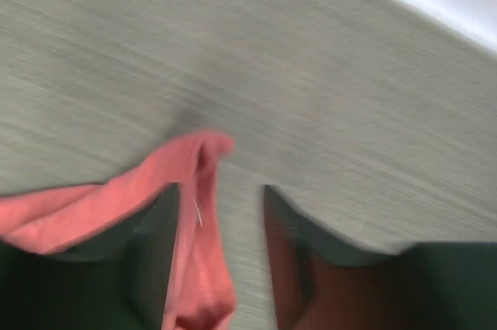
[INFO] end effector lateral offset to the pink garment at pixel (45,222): left 132 mm
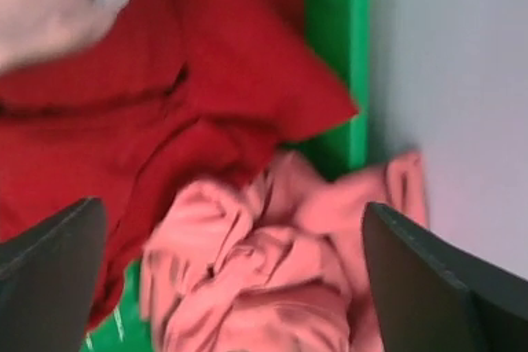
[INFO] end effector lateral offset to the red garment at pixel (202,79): left 17 mm
